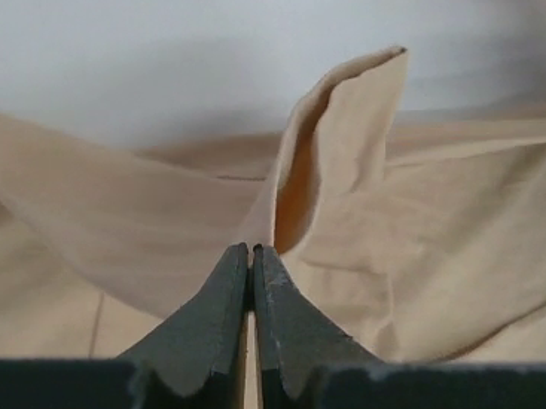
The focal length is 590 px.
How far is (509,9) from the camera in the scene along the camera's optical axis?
0.50 meters

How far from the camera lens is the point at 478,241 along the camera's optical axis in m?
0.44

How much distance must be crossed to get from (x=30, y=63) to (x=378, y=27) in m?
0.24

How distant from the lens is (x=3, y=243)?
0.28 m

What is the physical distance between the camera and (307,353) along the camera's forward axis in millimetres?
82

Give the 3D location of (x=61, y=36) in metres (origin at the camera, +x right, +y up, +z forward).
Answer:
(-0.117, 0.093, 0.320)

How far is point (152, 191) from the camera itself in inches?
12.28

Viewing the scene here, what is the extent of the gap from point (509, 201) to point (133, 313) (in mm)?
303

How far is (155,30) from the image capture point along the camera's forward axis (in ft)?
1.14

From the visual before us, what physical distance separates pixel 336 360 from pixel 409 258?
33.4cm

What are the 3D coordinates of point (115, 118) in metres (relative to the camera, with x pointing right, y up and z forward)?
(-0.089, 0.048, 0.326)

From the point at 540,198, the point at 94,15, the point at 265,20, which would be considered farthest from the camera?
the point at 540,198

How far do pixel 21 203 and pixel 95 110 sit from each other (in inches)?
2.77

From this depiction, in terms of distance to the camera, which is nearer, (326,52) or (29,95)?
(29,95)

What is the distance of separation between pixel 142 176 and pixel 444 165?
0.23 metres

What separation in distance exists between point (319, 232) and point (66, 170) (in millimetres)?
157

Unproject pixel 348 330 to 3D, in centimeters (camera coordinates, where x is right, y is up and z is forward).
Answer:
(4.6, -7.8, 36.7)

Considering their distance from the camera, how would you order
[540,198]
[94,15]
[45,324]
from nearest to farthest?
1. [45,324]
2. [94,15]
3. [540,198]

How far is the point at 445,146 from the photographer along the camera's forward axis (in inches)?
16.56

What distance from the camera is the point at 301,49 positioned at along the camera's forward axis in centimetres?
39.3

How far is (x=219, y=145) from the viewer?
34.6 centimetres

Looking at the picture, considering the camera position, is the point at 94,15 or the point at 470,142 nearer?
the point at 94,15

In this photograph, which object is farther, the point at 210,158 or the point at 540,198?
the point at 540,198
